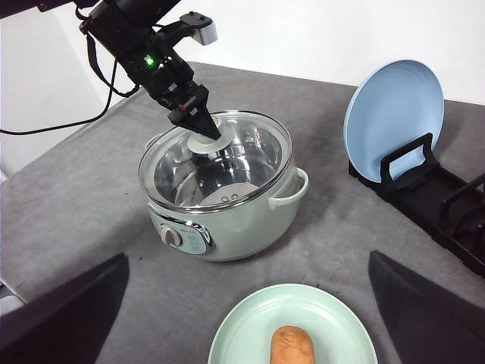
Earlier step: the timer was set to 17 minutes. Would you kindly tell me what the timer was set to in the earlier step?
The timer was set to 17 minutes.
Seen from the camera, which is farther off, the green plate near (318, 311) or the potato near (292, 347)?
Probably the green plate.
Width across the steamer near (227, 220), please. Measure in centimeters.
22.8 cm or so.
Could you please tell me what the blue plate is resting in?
The blue plate is standing in the black rack.
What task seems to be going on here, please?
Handling the pot's lid
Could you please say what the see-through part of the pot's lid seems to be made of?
It seems to be made of clear glass.
